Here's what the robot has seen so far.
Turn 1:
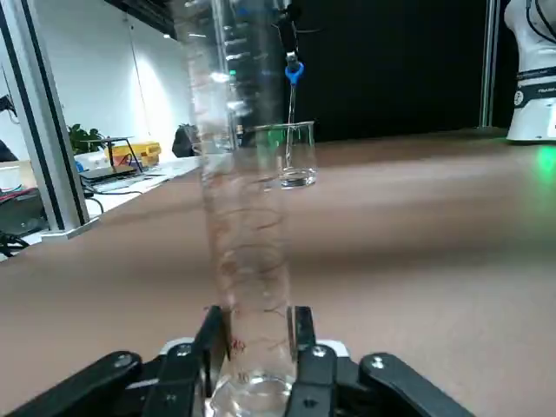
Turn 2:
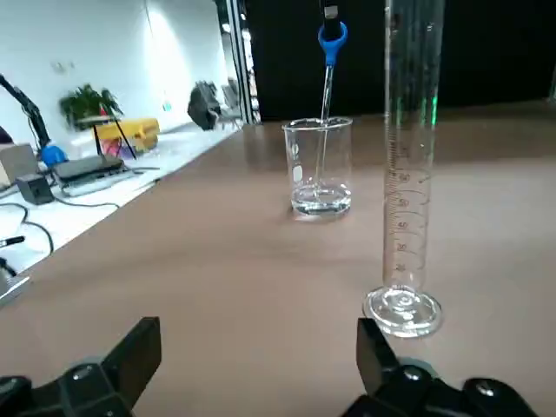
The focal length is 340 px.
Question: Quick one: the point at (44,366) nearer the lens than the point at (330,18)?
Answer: Yes.

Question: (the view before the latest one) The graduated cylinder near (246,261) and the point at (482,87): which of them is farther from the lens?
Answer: The point at (482,87).

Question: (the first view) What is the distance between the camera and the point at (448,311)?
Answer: 0.223 m.

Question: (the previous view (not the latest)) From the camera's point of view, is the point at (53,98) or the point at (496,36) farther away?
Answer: The point at (496,36).

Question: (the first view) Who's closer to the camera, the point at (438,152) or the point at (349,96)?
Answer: The point at (438,152).

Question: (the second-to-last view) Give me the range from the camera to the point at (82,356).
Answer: 0.218 m.

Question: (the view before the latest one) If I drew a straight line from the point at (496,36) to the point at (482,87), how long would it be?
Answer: 0.199 m.

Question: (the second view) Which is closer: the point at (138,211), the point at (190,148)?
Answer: The point at (138,211).

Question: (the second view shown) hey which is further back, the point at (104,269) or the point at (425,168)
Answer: The point at (104,269).

